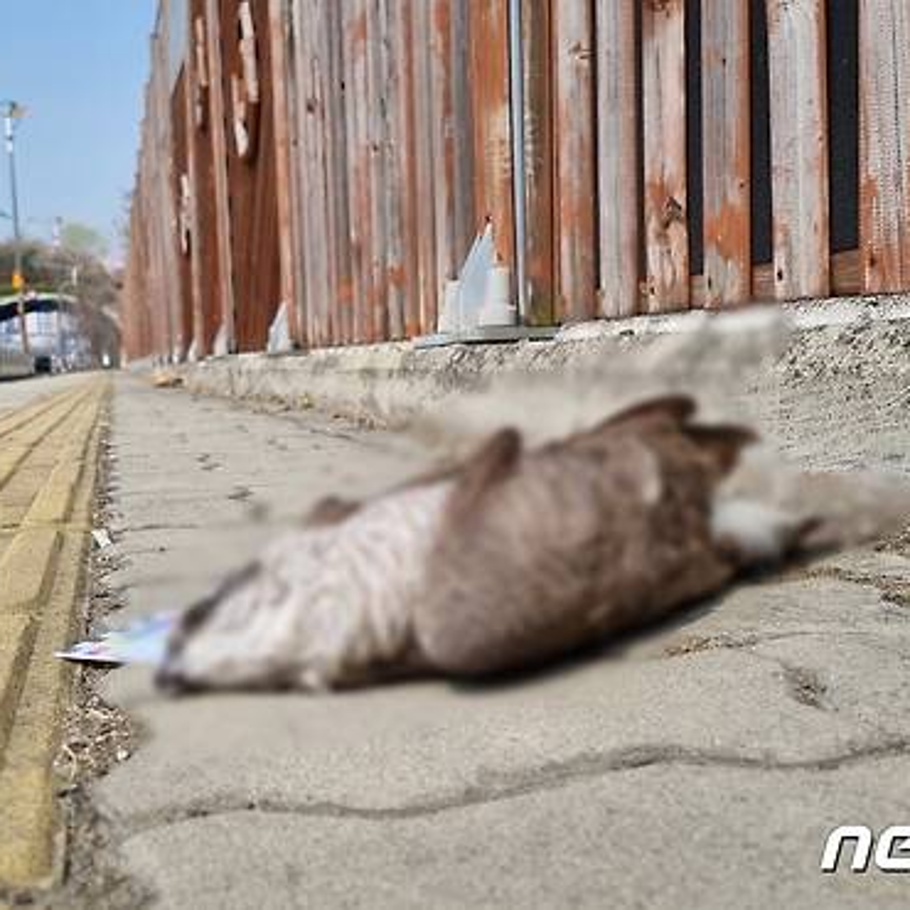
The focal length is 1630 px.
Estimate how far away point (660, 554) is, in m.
0.956
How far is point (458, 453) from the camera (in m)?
0.960
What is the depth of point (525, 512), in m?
0.953
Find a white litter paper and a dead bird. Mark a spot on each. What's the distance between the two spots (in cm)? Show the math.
White litter paper: at (126, 643), depth ≈ 101.6 cm
Dead bird: at (493, 559), depth ≈ 95.5 cm
Difference across the image ≈ 22.9 cm
Depth difference = 101.6 - 95.5 = 6.1 cm
Distance = √(difference across the image² + depth difference²) = √(22.9² + 6.1²) = 23.7 cm
